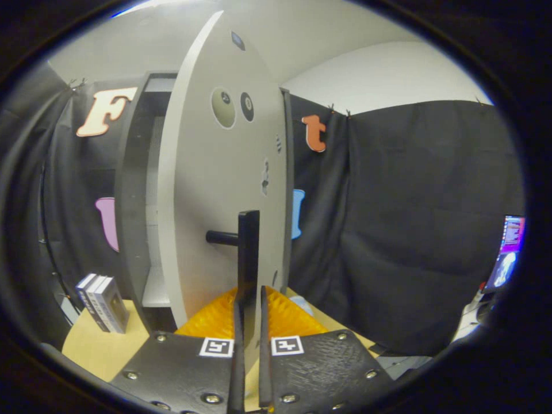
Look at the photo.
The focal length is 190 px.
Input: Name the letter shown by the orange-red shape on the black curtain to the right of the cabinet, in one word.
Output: T
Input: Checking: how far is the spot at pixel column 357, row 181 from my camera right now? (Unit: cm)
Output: about 117.1 centimeters
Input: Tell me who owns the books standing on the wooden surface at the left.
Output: I can't tell who owns the books from a photo.
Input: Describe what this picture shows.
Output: A gripper with orange fingers is in front of a cabinet with its pale door open, surrounded by black curtains with colourful letters on them and a few books standing to the left.
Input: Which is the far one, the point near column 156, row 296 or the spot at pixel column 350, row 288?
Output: the spot at pixel column 350, row 288
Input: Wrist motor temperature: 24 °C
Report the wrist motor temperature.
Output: The wrist motor temperature is 24 °C.
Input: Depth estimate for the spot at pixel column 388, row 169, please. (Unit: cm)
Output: about 97.7 centimeters
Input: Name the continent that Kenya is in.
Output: Kenya is in Africa.
